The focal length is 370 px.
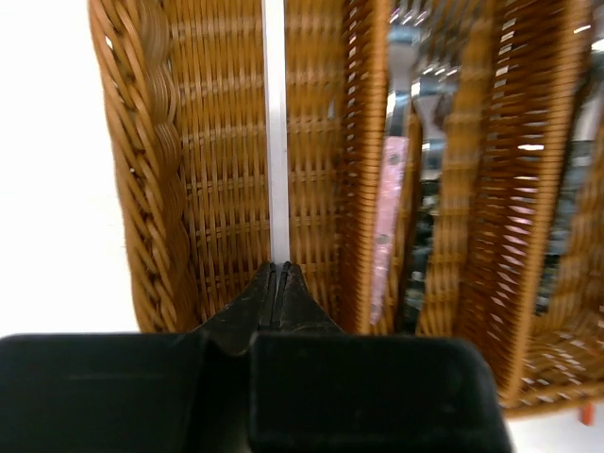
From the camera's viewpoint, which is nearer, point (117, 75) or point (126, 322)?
point (117, 75)

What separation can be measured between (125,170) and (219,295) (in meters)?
0.101

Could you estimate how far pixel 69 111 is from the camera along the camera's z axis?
18.6cm

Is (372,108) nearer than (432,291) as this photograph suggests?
Yes

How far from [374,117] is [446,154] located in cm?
8.4

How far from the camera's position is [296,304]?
98 millimetres

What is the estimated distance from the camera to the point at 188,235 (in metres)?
0.201

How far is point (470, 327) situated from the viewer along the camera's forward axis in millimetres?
236

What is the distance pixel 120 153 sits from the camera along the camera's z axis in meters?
0.140

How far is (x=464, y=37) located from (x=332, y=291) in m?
0.159

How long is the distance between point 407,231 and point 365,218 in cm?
7.1

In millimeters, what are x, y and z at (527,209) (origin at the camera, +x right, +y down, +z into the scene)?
(116, -10, 184)

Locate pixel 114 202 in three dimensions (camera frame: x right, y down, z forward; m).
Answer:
(-0.099, -0.015, 0.203)

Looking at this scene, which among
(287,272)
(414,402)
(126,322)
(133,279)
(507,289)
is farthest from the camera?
(126,322)

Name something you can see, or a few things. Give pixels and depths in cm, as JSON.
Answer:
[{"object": "white chopstick", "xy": [275, 142], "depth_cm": 19.6}]

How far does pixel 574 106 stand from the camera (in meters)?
0.211

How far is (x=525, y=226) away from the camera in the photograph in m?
0.186

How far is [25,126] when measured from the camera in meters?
0.186
